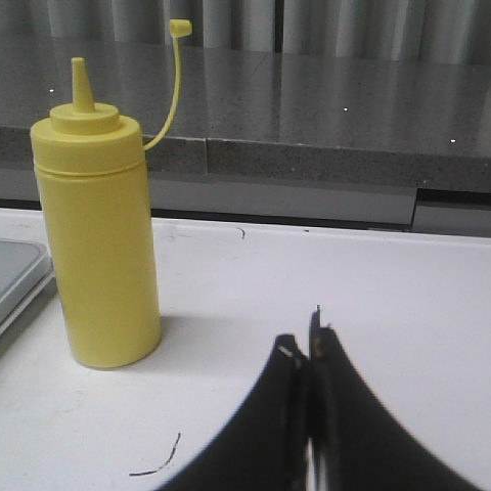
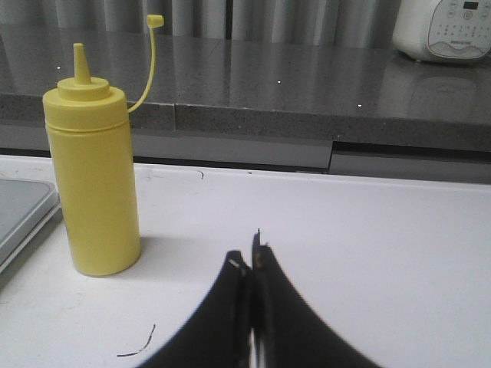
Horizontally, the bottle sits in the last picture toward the left.
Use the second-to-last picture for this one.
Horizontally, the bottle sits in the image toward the left.
